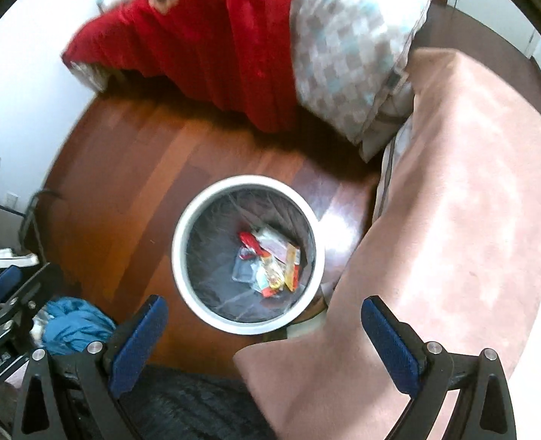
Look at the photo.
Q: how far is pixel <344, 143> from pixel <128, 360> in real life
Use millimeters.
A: ~715 mm
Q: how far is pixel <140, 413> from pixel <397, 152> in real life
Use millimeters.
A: ~563 mm
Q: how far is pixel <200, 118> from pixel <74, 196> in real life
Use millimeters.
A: ~761 mm
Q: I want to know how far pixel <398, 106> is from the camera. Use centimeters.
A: I'd estimate 36.9 cm.
